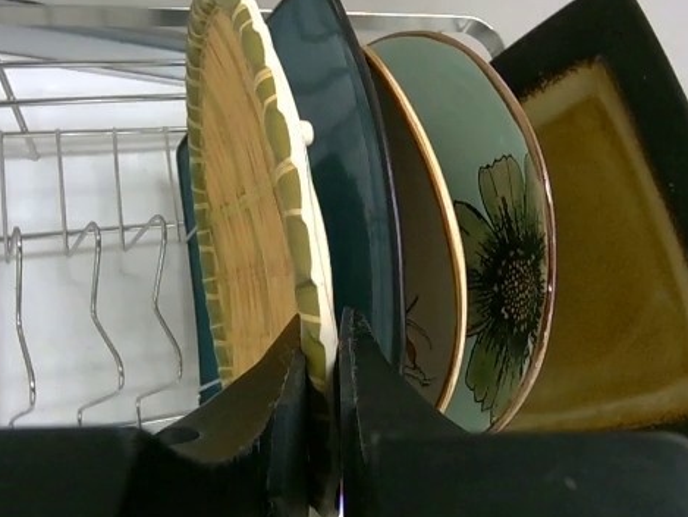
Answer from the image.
### Of the spot at (x=380, y=422) and the spot at (x=600, y=215), which lies nearer to the camera?
spot at (x=380, y=422)

### What's nearer the camera in this picture, the yellow plate at (x=251, y=185) or the spot at (x=637, y=207)?
yellow plate at (x=251, y=185)

### Distance of the spot at (x=216, y=65) from the lens, in metres? Round it.
0.19

